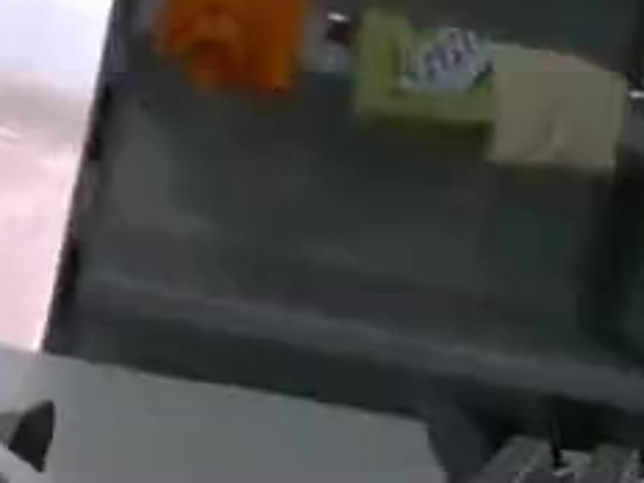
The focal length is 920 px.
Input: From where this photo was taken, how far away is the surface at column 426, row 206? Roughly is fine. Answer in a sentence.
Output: The distance from the camera to the surface at column 426, row 206 is 165 cm.
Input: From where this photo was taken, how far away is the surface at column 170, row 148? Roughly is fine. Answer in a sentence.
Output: The distance from the camera to the surface at column 170, row 148 is 153 cm.
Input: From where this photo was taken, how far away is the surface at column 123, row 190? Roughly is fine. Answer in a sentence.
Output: The distance from the camera to the surface at column 123, row 190 is 152 cm.
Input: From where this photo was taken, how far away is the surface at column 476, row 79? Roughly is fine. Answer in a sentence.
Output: The distance from the camera to the surface at column 476, row 79 is 124 cm.
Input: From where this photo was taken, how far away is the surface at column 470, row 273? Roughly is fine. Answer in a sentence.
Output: The distance from the camera to the surface at column 470, row 273 is 170 cm.
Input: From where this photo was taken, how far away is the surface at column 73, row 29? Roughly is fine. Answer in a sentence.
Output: The distance from the camera to the surface at column 73, row 29 is 164 cm.
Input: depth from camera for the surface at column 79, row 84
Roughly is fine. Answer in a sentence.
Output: From where the picture was taken, the surface at column 79, row 84 is about 165 cm away.
